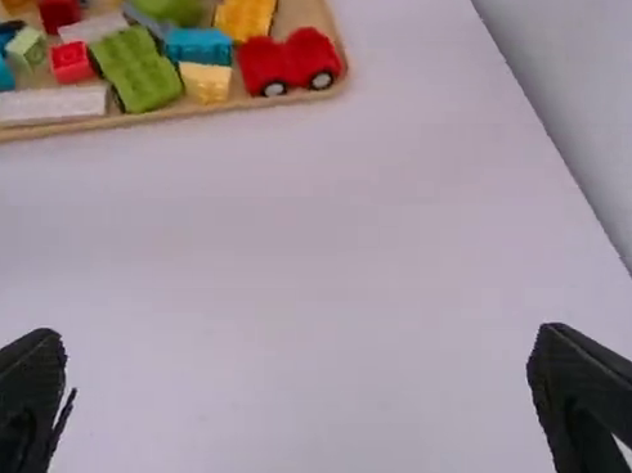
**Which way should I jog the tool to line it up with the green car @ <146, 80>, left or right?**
left

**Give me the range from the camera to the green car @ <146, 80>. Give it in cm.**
46.4 cm

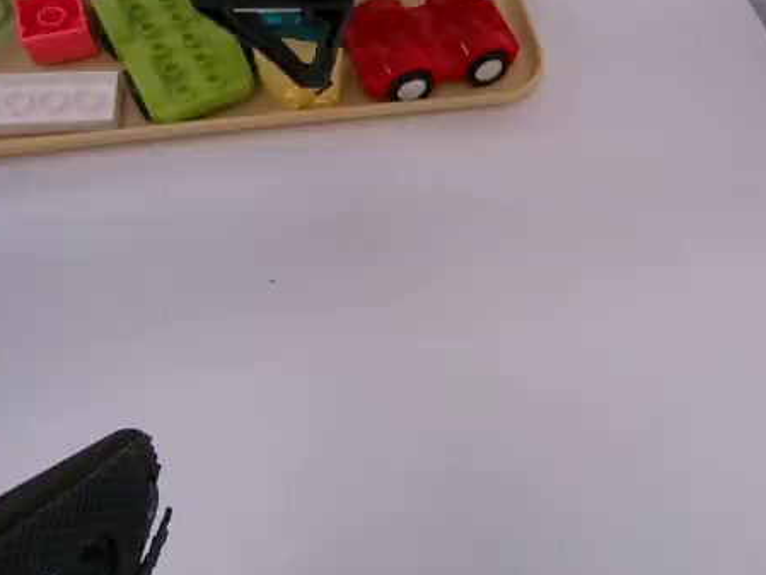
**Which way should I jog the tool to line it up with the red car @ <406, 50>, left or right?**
left

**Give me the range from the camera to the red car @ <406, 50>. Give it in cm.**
36.5 cm

